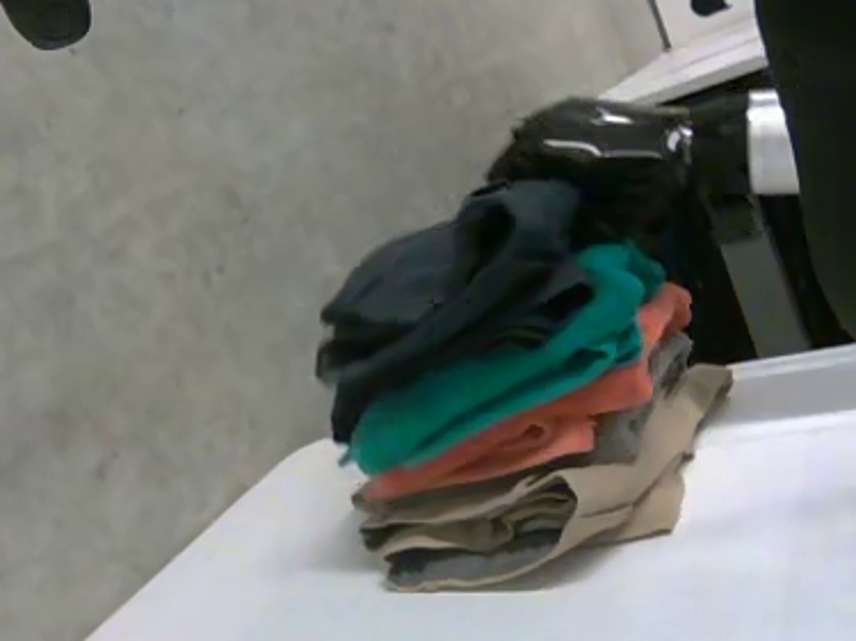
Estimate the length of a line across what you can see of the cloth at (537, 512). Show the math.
True span ≈ 22.1 cm
Opposite edges: (389, 579), (693, 443)
Span in pixels = √((693 - 389)² + (579 - 443)²) = 333 px
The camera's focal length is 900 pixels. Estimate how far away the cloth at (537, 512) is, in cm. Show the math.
Depth = focal length × true span / span in pixels = 900 × 22.1 / 333 = 59.7 cm
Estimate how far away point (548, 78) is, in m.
1.844
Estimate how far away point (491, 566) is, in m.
0.555
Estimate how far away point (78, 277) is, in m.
0.802
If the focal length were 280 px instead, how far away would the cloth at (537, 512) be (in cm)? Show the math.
Depth = focal length × true span / span in pixels = 280 × 22.1 / 333 = 18.6 cm
